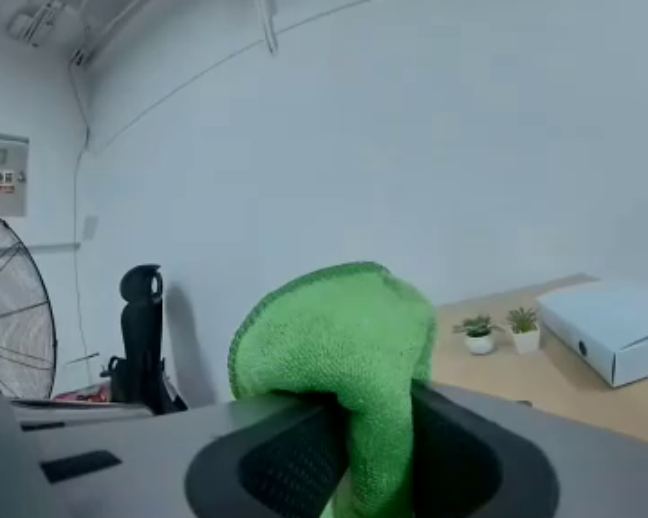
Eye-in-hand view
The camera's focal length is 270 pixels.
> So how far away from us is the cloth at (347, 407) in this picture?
0.08 m
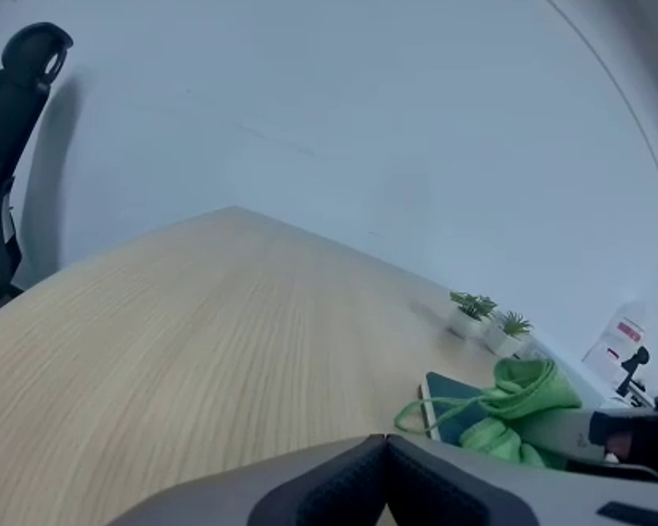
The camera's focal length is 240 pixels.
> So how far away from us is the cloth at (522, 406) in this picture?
0.11 m
